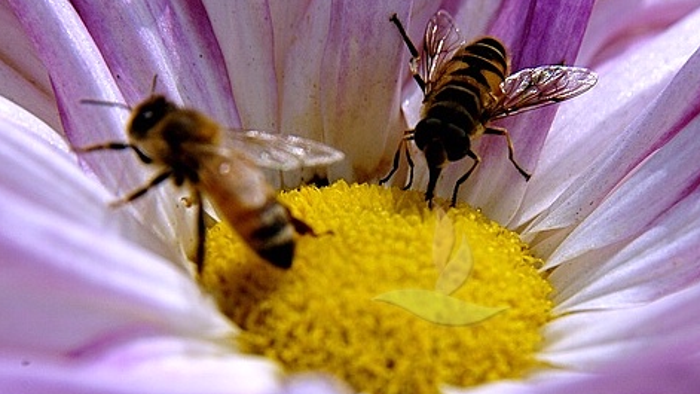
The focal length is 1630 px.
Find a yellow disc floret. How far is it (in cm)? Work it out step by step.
Position in the image: (387, 295)
Edge pixels: (205, 274), (550, 312)
Size in pixels = √((550 − 205)² + (312 − 274)²) = 347 px
Actual size ≈ 2.0 cm
Distance from the camera = focal length × actual size ÷ size in pixels = 1630 × 2.0 ÷ 347 = 9.4 cm
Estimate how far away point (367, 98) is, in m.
0.111
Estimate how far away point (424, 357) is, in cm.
9.1
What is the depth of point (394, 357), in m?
0.090
